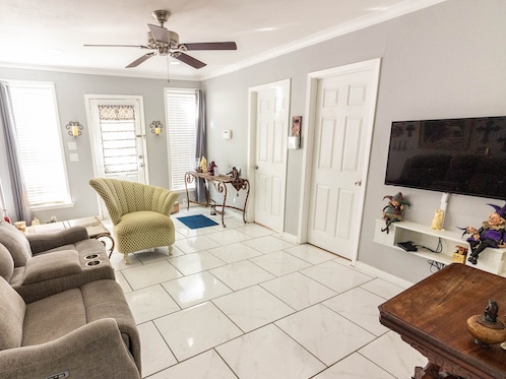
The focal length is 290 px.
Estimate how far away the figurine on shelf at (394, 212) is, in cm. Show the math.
Edge pixels: (388, 195), (388, 233)
True size ~ 36.5 cm
Apparent size = 233 - 195 = 38 px
Distance from the camera = focal length * true size / apparent size = 290 * 36.5 / 38 = 278.6 cm
